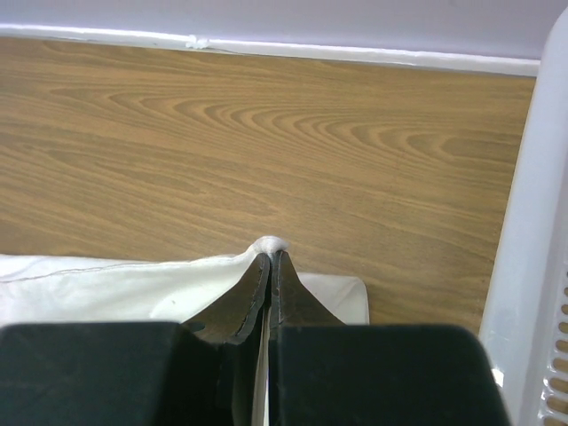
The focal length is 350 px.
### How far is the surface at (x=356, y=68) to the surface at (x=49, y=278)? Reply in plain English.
The distance from the surface at (x=356, y=68) to the surface at (x=49, y=278) is 0.306 metres.

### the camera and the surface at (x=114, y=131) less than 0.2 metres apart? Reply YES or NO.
NO

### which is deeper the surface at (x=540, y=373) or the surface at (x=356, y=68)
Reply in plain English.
Between the surface at (x=540, y=373) and the surface at (x=356, y=68), the more distant from the lens is the surface at (x=356, y=68).

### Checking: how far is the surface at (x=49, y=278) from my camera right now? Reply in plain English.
From the viewpoint of this photo, the surface at (x=49, y=278) is 0.289 metres away.

